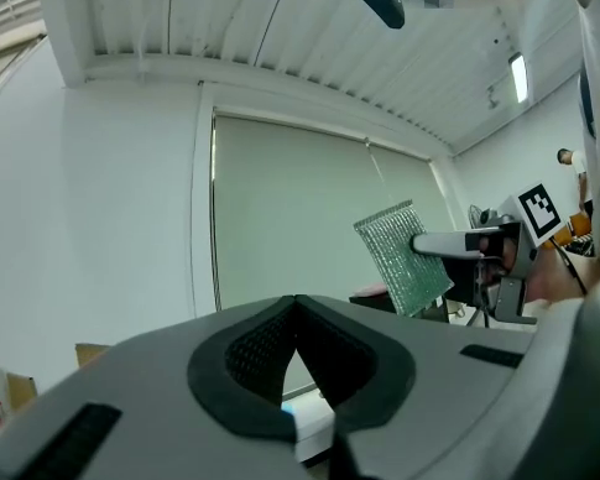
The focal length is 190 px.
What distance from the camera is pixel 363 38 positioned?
983 mm

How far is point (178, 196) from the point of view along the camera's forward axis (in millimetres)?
904

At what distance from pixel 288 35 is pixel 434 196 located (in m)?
3.189

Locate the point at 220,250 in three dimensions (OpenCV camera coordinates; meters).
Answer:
(-0.496, 0.076, 1.128)

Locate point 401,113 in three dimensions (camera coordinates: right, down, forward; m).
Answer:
(1.466, -1.720, 2.076)

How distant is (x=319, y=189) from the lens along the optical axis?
63.61 inches

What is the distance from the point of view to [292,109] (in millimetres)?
1496

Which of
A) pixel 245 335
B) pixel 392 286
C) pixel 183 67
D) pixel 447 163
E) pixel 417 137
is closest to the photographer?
pixel 245 335

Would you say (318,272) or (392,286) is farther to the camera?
(318,272)

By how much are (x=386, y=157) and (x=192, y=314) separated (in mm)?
2755

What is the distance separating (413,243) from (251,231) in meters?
1.139

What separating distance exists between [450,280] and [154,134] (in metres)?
1.509

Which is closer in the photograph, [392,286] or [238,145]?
[392,286]

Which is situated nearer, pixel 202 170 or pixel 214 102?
pixel 202 170

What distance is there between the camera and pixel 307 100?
4.943ft

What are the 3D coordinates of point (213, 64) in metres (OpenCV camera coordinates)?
(-0.708, -1.407, 1.023)

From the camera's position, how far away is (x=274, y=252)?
1.291 meters

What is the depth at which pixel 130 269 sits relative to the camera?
718 millimetres

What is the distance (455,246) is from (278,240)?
119.4cm

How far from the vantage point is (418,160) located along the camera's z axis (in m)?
2.913

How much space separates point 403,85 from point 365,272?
211.8cm

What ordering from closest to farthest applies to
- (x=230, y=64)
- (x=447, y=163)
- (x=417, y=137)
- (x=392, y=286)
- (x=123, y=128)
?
(x=392, y=286) → (x=123, y=128) → (x=230, y=64) → (x=417, y=137) → (x=447, y=163)

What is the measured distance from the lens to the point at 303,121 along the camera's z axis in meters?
1.610
